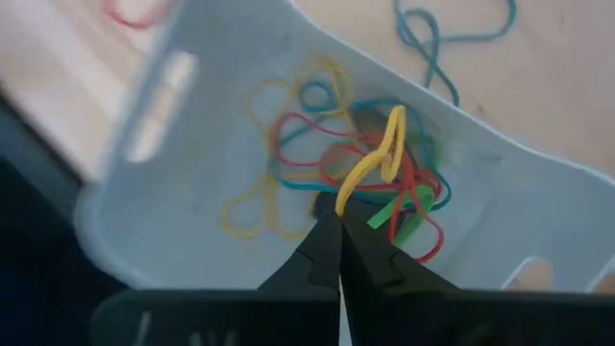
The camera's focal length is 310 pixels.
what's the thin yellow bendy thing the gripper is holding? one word String
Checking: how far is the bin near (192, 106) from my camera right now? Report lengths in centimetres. approx. 20.6 centimetres
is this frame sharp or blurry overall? It's fairly blurry, especially toward the left side.
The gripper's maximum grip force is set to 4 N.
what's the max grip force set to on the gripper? 4 N
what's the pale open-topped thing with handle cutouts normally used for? Storing and carrying items
